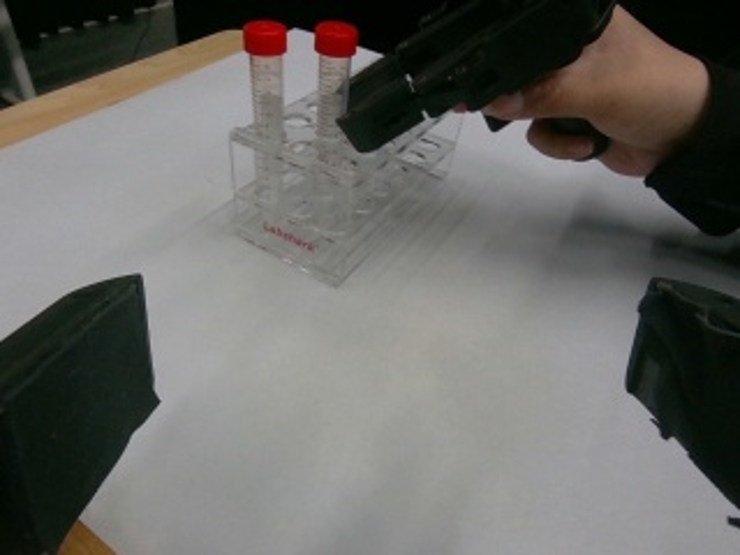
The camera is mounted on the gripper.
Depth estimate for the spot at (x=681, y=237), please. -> That's 37 centimetres.
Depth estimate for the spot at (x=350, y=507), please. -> That's 20 centimetres.
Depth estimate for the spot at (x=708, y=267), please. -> That's 35 centimetres.
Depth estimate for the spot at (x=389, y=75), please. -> That's 27 centimetres.
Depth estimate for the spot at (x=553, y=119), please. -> That's 28 centimetres.
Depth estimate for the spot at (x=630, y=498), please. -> That's 22 centimetres.
